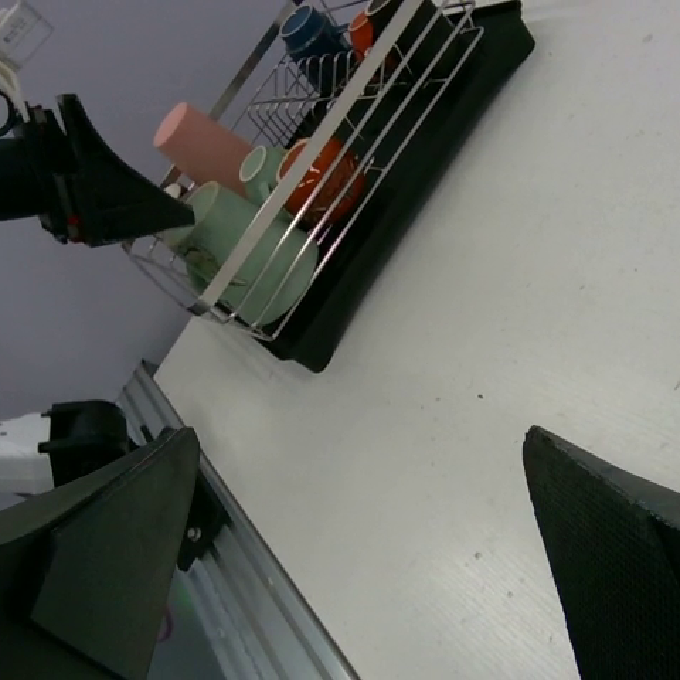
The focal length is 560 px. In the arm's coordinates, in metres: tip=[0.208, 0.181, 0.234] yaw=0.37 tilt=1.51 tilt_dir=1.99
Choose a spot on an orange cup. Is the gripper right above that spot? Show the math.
Orange cup: at (344, 170)
Going straight down, the gripper lands at: (648, 573)
Error right in the image ≈ -0.135 m
Error up in the image ≈ 0.356 m
Image right, in the arm's axes = (cos(yaw), sin(yaw)) = (cos(0.37), sin(0.37)) = (0.932, 0.362)
Image up, in the arm's axes = (-sin(yaw), cos(yaw)) = (-0.362, 0.932)
Move = error right × image right + error up × image up = -0.135 × (0.932, 0.362) + 0.356 × (-0.362, 0.932) = (-0.255, 0.283) m
Goal = tip + move = (0.208, 0.181) + (-0.255, 0.283) = (-0.047, 0.464) m
Length of the move = √((-0.255)² + 0.283²) = 0.381 m
Lined up (within 0.02 m)? 0.381 ≥ 0.02, so no
